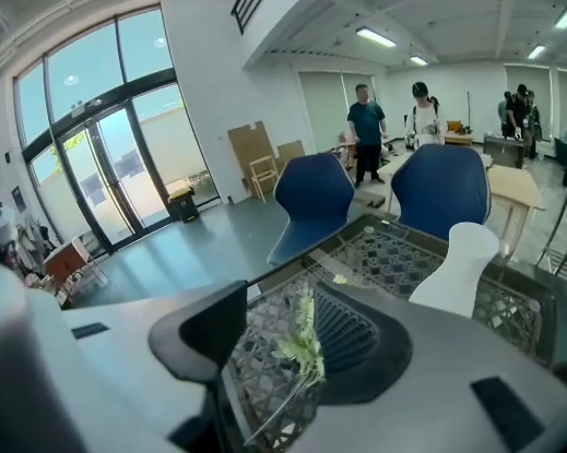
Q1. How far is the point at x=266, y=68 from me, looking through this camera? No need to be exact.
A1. 241 cm

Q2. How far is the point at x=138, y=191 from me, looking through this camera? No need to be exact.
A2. 247 cm

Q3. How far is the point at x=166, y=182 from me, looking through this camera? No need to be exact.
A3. 268 cm

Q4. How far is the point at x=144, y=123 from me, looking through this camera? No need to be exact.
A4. 207 cm

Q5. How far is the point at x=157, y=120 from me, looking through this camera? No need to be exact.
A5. 217 cm

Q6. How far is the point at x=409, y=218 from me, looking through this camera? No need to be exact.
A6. 74 cm

